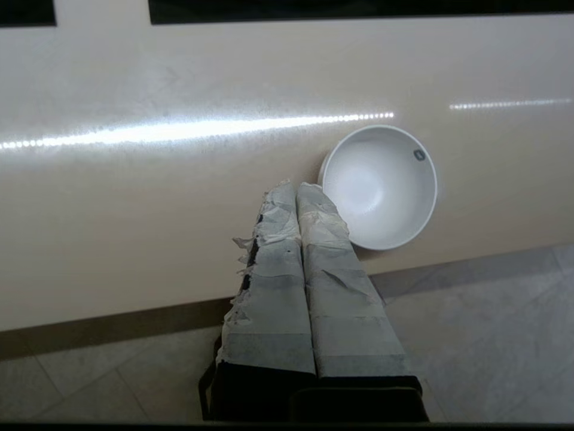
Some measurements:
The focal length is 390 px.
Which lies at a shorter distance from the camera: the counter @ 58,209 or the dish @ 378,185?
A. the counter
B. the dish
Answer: A. the counter
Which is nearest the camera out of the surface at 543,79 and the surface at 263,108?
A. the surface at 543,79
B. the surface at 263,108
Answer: B. the surface at 263,108
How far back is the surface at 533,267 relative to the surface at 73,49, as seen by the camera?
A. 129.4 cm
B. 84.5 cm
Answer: A. 129.4 cm
